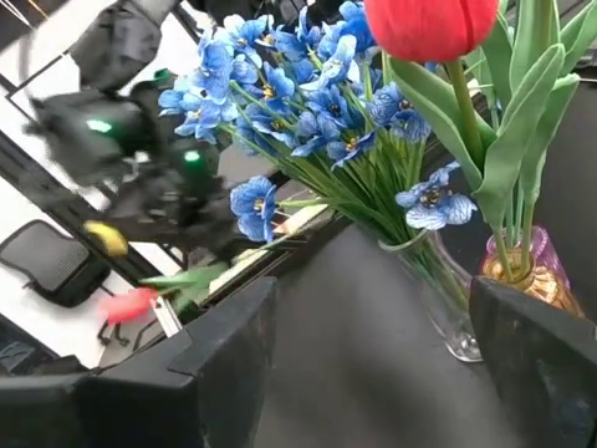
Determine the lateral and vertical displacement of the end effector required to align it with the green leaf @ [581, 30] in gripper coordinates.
9.8 centimetres to the right, then 7.5 centimetres up
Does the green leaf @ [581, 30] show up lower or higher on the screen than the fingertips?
higher
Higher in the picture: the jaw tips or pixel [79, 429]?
the jaw tips
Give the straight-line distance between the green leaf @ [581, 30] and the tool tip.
16.5 centimetres
